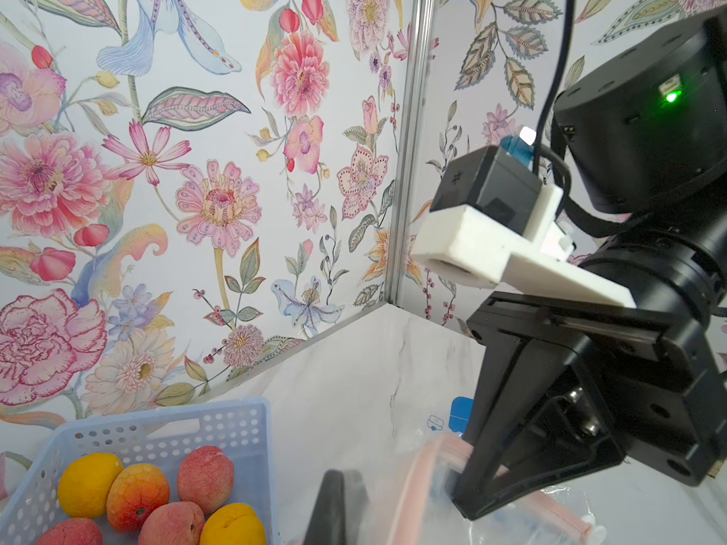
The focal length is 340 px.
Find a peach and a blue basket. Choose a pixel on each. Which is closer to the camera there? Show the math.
Peach: at (205, 478), depth ≈ 39.4 cm
Blue basket: at (154, 436), depth ≈ 44.2 cm
Depths: 39.4 < 44.2
Answer: peach
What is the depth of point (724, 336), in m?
0.56
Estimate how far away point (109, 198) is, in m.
0.45
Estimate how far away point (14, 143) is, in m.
0.37
